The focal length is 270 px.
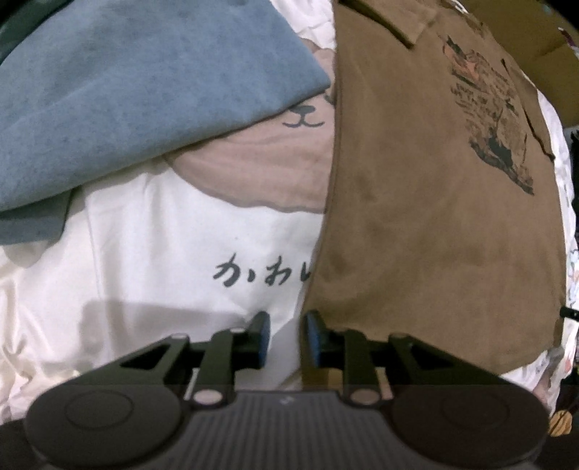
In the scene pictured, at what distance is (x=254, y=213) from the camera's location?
161mm

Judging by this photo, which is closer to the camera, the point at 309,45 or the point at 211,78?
the point at 211,78

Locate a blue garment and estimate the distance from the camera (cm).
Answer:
(126, 90), 11.8 cm

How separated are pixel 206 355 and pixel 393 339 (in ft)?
0.219

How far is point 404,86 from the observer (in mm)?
212

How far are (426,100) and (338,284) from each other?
219 millimetres

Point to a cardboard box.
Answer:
[525,29]

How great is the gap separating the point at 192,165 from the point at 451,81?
324mm

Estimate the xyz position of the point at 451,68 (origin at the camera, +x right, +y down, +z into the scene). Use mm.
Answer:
(218, -245, 240)

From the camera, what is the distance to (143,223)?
0.140 meters

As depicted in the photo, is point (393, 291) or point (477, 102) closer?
point (393, 291)

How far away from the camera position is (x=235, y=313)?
0.152 metres

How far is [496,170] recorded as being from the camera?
245mm

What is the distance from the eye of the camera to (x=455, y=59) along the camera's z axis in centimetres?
24.6

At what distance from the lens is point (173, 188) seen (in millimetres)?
149

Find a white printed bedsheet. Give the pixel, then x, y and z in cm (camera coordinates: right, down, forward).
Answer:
(144, 271), at (-8.2, 1.1, 13.8)

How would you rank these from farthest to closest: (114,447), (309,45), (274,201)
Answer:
(309,45), (274,201), (114,447)

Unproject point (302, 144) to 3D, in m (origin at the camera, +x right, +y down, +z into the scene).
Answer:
(0.010, -0.075, 0.174)

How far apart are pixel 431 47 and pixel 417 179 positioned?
22.8 centimetres

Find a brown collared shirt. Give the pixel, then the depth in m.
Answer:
(415, 181), 0.199 m

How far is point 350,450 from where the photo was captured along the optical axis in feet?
0.130
